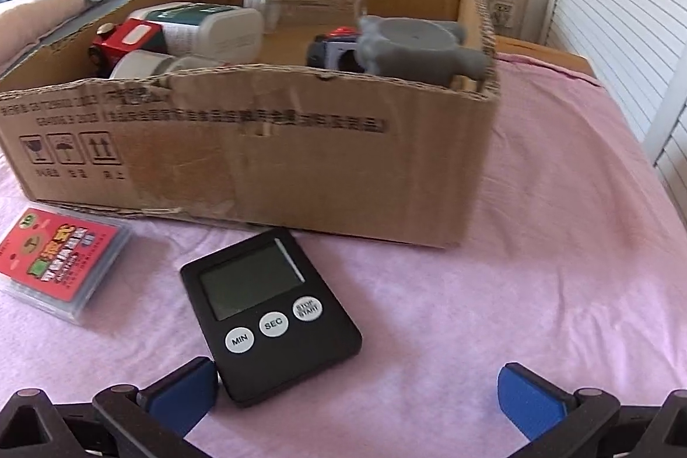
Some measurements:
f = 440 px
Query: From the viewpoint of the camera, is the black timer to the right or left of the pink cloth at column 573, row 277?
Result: left
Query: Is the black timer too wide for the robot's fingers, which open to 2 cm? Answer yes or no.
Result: Yes
